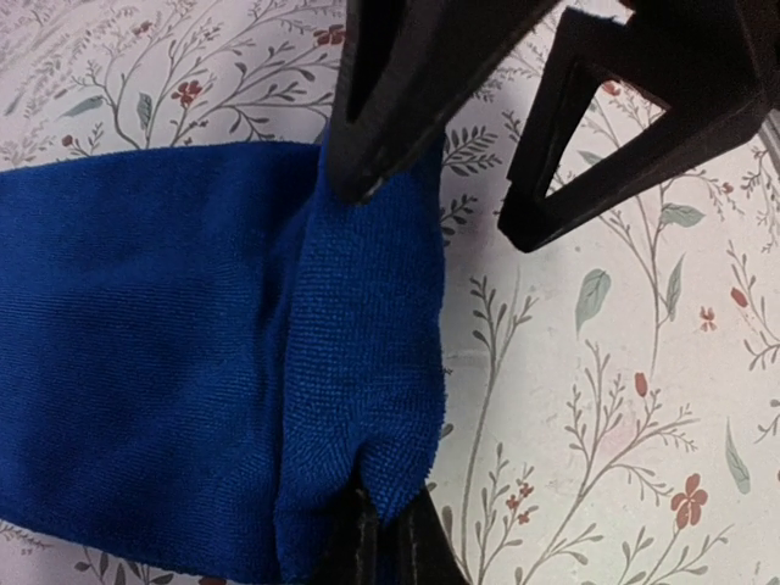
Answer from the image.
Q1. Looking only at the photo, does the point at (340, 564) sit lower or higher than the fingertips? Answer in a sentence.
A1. The point at (340, 564) is lower in the photo.

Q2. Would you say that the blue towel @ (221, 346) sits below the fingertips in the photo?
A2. No.

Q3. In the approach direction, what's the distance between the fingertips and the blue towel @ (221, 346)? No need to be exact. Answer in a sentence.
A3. I'd say 3 cm.

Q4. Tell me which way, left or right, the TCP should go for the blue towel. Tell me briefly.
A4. Going by the photo, left.

